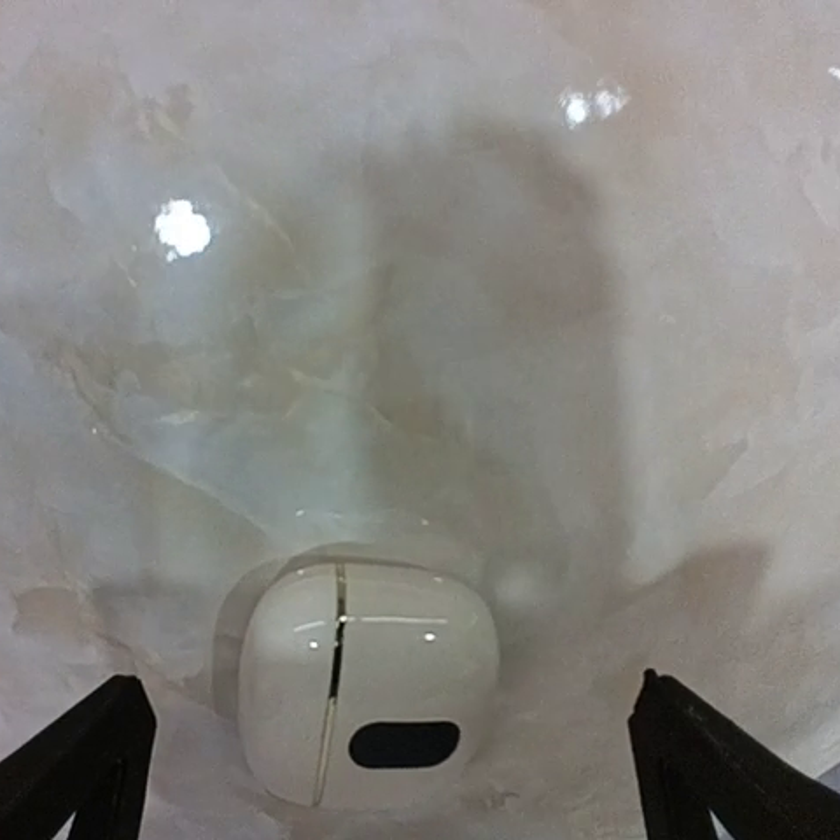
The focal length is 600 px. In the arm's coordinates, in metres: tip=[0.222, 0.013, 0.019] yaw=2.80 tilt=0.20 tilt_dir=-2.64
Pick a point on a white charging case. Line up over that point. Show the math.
White charging case: at (368, 669)
Spot straight below the gripper: (390, 720)
Error right in the image ≈ -0.003 m
Error up in the image ≈ 0.013 m
Image right, in the arm's axes = (cos(yaw), sin(yaw)) = (cos(2.80), sin(2.80)) = (-0.942, 0.335)
Image up, in the arm's axes = (-sin(yaw), cos(yaw)) = (-0.335, -0.942)
Move = error right · image right + error up · image up = -0.003 · (-0.942, 0.335) + 0.013 · (-0.335, -0.942) = (-0.002, -0.013) m
Target = tip + move = (0.222, 0.013) + (-0.002, -0.013) = (0.220, 0.000) m
Length of the move = √((-0.002)² + (-0.013)²) = 0.013 m
Already lined up (within 0.02 m)? 0.013 < 0.02, so yes
